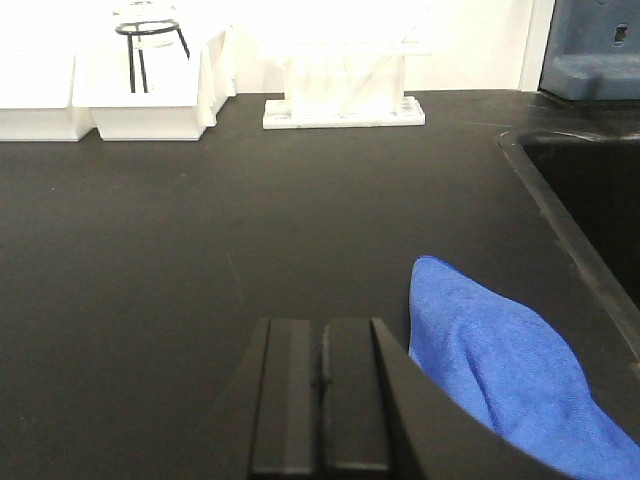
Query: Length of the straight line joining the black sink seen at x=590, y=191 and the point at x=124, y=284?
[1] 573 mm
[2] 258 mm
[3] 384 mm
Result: [1]
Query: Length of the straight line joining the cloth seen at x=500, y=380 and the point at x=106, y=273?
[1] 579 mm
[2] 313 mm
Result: [2]
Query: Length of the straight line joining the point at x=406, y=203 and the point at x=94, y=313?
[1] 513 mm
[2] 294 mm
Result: [2]
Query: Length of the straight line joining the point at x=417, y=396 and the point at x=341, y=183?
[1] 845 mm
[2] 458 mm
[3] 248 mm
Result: [2]
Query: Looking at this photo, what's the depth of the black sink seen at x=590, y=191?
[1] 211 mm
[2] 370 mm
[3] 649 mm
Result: [3]
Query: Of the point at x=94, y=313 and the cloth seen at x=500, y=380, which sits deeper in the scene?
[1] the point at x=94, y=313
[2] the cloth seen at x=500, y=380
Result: [1]
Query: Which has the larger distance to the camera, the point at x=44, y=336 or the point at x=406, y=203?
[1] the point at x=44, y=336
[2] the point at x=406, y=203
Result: [2]
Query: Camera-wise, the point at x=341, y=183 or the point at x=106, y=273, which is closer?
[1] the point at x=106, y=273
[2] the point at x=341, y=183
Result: [1]
